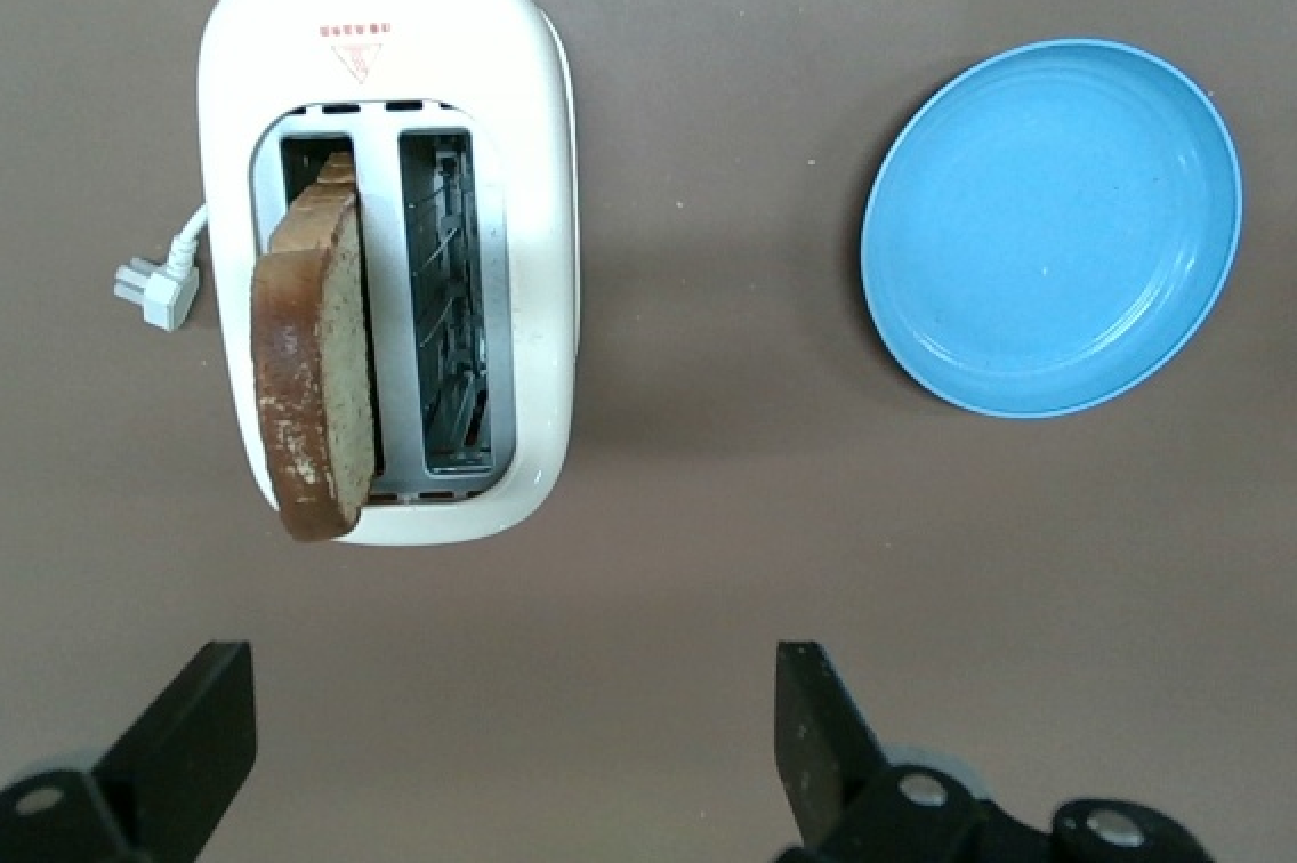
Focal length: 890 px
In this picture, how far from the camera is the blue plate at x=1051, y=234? 474 millimetres
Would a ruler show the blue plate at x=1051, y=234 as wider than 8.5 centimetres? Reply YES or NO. YES
